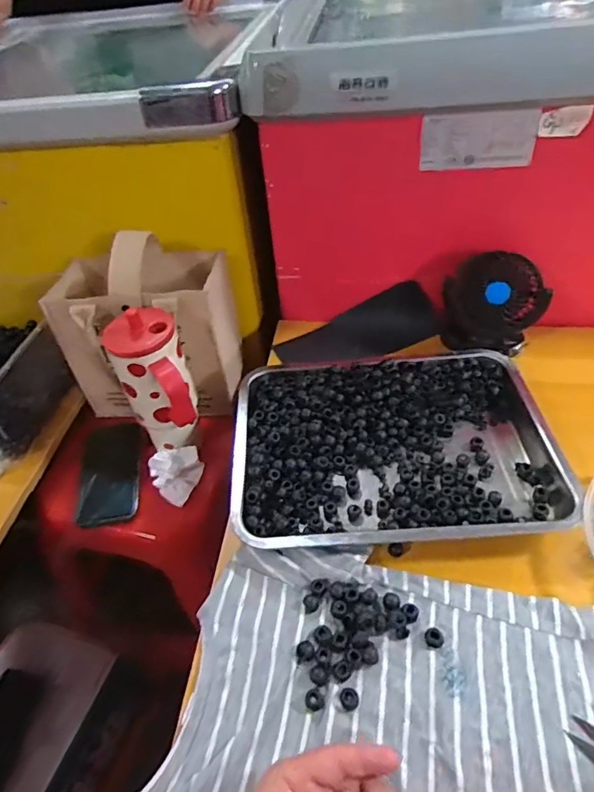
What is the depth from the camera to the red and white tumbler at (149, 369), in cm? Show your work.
Edge pixels: (130, 307), (173, 449)
Real span across the view ≈ 18.8 cm
Span in pixels = √((173 - 130)² + (449 - 307)²) = 148 px
Focal length ≈ 510 px
Distance from the camera = focal length · real span / span in pixels = 510 · 18.8 / 148 = 64.8 cm
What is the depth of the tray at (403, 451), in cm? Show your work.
Edge pixels: (228, 512), (578, 485)
Real span across the view ≈ 40.7 cm
Span in pixels = √((578 - 228)² + (512 - 485)²) = 351 px
Distance from the camera = focal length · real span / span in pixels = 510 · 40.7 / 351 = 59.1 cm
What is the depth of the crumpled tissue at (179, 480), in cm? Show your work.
Edge pixels: (180, 447), (180, 507)
Real span across the view ≈ 8.2 cm
Span in pixels = 507 - 447 = 60 px
Distance from the camera = focal length · real span / span in pixels = 510 · 8.2 / 60 = 69.7 cm
